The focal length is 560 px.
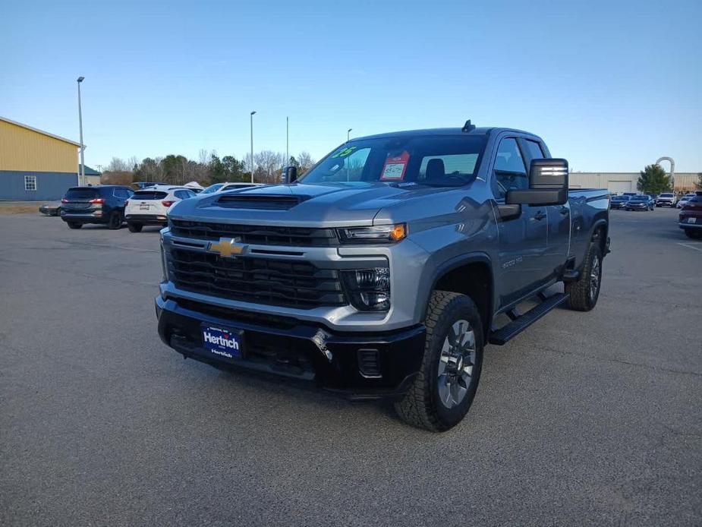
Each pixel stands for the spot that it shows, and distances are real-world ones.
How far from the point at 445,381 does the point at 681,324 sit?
4.12 meters

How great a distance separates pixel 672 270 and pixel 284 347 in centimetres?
968

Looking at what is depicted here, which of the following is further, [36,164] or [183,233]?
[36,164]

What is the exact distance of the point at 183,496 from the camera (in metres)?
2.76

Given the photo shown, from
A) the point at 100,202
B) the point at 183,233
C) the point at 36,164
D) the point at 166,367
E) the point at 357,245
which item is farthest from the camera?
the point at 36,164

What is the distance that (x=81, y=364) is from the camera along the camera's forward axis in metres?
4.68

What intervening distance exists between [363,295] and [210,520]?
4.26ft

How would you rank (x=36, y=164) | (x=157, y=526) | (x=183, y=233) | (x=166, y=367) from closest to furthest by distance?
(x=157, y=526) → (x=183, y=233) → (x=166, y=367) → (x=36, y=164)

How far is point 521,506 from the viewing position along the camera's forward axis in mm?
2656

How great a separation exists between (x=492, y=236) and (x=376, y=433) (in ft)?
5.05

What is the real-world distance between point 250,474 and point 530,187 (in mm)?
2663

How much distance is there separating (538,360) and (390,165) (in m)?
2.14

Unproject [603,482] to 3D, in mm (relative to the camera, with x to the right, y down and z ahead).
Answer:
(1298, 1124, 2869)

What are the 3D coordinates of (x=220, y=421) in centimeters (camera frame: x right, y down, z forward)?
(-85, 102, 363)

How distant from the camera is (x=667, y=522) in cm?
252

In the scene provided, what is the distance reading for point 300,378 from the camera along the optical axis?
119 inches

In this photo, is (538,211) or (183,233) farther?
(538,211)

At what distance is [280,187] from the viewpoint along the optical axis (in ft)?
13.1

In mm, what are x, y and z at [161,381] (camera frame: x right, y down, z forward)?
(-1470, 914, 4328)

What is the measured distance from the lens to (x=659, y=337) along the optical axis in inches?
221

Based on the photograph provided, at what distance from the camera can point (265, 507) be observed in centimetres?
266

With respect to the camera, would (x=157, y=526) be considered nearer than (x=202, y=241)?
Yes

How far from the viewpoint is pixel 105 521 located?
8.34 ft
